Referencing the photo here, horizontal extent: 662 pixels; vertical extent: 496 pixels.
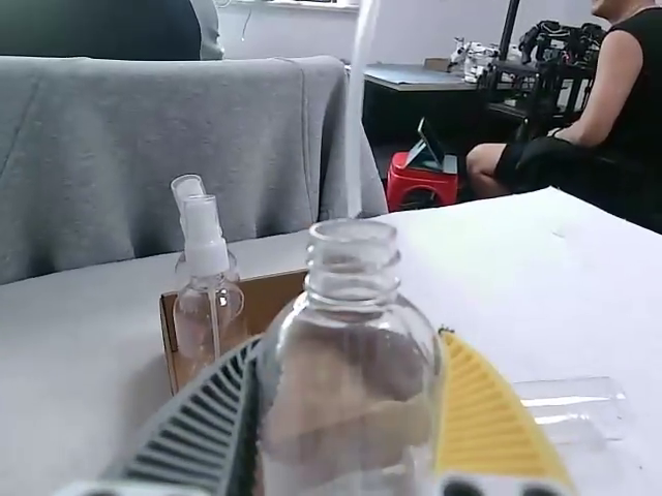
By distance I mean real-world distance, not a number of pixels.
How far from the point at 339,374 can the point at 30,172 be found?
42.5cm

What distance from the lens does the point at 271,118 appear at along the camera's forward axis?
19.43 inches

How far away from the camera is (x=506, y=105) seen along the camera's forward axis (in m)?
1.77

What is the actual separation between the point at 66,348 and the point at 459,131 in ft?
6.08

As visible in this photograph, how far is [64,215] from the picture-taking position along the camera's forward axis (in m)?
0.45

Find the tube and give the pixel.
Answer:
(357, 102)

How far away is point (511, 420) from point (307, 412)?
0.04m

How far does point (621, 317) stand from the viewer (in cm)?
42.3

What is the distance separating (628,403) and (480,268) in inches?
8.15

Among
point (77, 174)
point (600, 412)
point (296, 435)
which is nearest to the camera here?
point (296, 435)

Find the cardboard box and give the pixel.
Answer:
(169,342)

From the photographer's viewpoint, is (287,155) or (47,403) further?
(287,155)

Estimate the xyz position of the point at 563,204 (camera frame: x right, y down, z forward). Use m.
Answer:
(0.323, -0.067, 0.654)

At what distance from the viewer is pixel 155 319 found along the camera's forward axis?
1.363 feet

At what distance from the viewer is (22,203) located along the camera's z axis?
427 mm

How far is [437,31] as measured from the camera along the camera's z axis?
9.221 feet

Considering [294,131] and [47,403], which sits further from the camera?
[294,131]

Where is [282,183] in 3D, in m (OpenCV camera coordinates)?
(-0.057, -0.080, 0.546)

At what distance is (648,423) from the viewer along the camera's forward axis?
308 mm
